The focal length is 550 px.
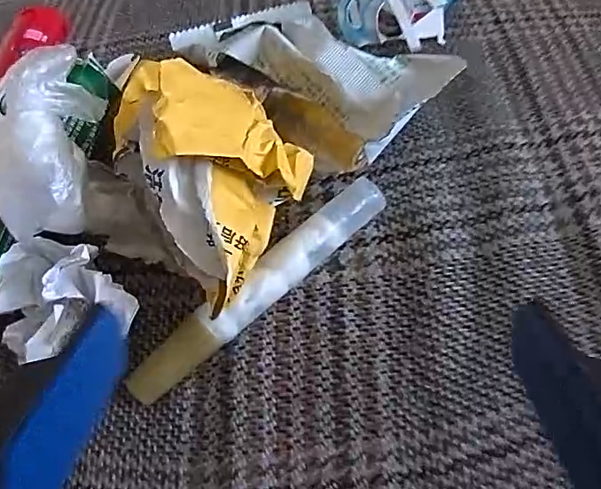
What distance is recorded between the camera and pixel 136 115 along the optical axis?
148 millimetres

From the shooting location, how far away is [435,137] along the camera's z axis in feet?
0.66

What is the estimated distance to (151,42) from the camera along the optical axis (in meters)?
0.25

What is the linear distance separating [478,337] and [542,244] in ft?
0.13

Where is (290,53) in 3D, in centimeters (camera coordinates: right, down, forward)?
(-0.4, -6.6, 18.1)

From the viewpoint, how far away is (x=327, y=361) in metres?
0.16

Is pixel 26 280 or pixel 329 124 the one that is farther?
pixel 329 124

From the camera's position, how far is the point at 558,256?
0.548 ft

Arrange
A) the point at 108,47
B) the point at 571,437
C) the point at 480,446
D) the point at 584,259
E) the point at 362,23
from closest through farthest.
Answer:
the point at 571,437 → the point at 480,446 → the point at 584,259 → the point at 362,23 → the point at 108,47

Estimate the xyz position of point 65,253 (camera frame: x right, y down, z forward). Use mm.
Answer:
(-71, 4, 154)

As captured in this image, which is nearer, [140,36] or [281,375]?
[281,375]

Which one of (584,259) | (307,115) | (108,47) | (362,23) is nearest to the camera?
(584,259)

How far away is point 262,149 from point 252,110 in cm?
1.3

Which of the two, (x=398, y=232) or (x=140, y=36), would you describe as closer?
(x=398, y=232)

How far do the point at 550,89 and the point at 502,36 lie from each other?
0.04 m

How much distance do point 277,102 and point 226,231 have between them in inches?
2.95

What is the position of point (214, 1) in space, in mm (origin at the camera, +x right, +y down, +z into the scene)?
(-46, -128, 267)

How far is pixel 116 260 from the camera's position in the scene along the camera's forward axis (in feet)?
0.61

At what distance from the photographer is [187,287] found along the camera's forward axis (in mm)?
179

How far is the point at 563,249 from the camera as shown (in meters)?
0.17

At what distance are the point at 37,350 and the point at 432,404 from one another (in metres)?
0.11

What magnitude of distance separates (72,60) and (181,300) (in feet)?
0.28

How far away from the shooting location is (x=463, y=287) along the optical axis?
16.6cm
